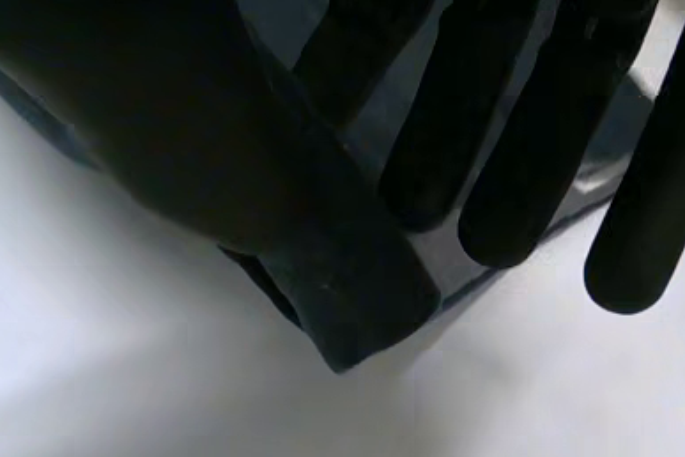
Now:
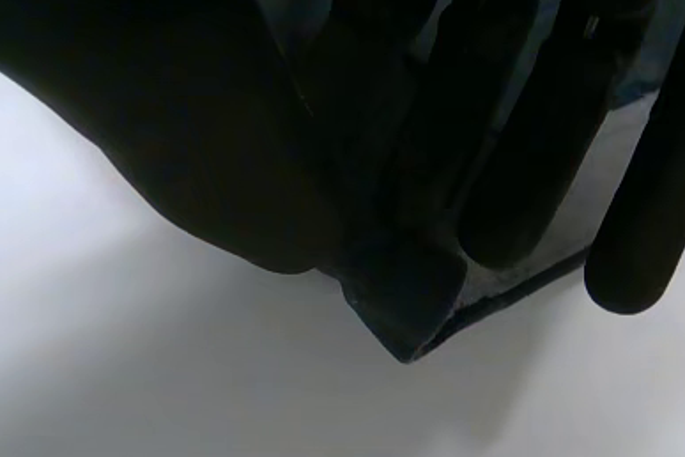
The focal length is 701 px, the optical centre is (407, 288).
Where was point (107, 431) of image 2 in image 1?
out of view
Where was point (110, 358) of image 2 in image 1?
out of view
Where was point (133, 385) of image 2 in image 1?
out of view
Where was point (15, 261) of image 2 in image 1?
out of view
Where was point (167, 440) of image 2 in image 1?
out of view
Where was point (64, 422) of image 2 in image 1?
out of view
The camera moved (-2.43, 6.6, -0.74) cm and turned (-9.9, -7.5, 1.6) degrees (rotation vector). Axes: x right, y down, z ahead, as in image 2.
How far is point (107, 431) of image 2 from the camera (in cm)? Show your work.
Same point in image 1: out of view, so can't triangulate
Depth by eye ~ 14.6 cm
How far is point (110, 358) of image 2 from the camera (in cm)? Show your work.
Same point in image 1: out of view, so can't triangulate
Depth by eye ~ 15.1 cm
